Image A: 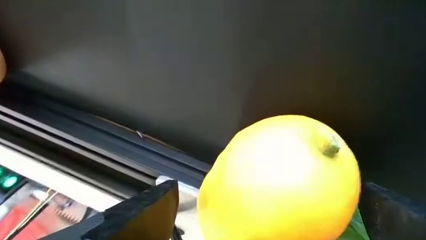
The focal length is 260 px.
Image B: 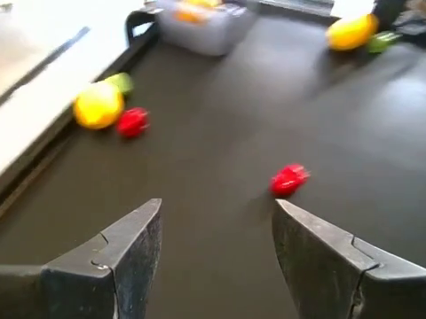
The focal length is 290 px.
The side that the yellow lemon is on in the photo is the left.
